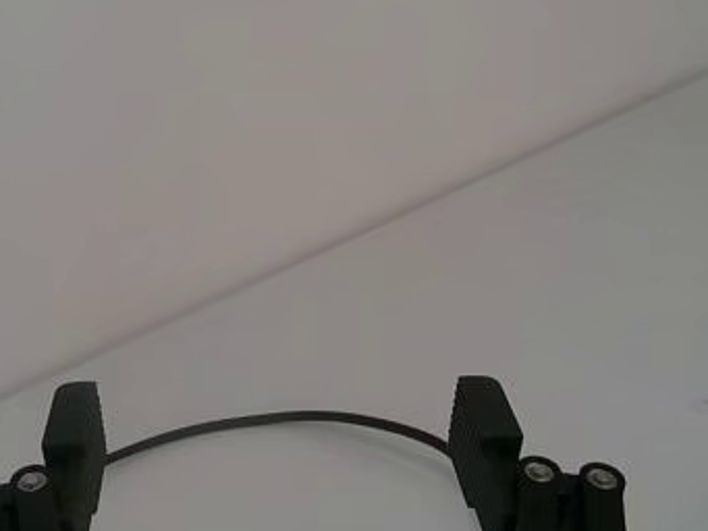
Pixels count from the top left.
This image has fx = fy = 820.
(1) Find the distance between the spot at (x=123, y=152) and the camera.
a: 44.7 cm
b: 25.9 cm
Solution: a
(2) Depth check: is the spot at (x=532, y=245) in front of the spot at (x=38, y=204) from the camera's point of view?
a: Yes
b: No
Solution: b
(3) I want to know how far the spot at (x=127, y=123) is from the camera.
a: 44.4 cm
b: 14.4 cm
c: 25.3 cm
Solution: a
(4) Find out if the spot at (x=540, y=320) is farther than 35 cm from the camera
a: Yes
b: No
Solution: a
